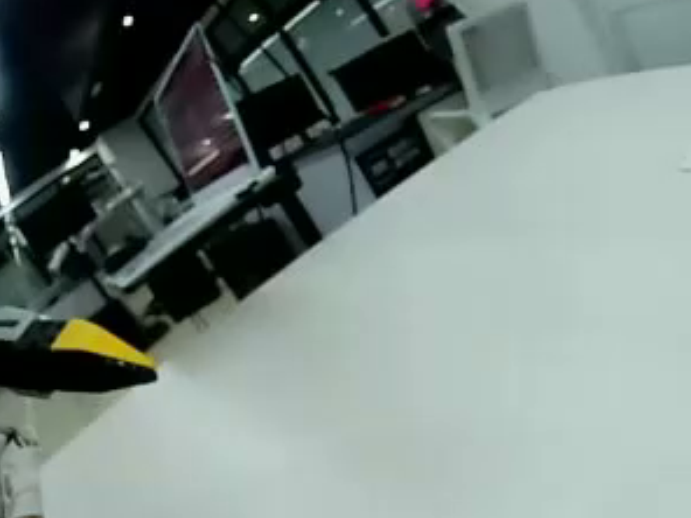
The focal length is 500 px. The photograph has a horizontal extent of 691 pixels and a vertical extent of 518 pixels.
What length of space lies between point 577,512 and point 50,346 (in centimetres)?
22.1

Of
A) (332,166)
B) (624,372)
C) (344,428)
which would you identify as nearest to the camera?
(624,372)

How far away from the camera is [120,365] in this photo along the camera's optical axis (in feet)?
0.575

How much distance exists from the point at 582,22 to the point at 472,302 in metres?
2.038

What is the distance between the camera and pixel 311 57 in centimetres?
363.7

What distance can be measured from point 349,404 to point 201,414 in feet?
0.473

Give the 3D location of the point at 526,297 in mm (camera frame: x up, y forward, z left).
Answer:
(-20, 309, -119)

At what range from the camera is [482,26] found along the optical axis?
161.3 centimetres

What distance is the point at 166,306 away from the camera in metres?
3.091

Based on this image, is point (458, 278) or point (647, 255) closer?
point (647, 255)

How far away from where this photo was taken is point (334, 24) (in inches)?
132.06

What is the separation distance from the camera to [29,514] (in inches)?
22.20

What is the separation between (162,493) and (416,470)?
181mm

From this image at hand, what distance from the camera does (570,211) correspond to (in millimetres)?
396

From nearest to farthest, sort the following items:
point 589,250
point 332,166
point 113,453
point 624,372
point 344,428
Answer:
point 624,372 < point 344,428 < point 589,250 < point 113,453 < point 332,166

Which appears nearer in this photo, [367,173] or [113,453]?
[113,453]

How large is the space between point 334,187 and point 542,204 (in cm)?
166.9

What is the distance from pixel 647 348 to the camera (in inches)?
8.40

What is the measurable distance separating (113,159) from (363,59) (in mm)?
2615

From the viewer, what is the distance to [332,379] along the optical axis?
32.8 cm

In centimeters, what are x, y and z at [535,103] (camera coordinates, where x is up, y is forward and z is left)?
(32.4, 91.6, -38.8)

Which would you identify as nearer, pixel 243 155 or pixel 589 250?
pixel 589 250

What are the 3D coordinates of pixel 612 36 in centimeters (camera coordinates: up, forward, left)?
(99.9, 173.7, -116.2)
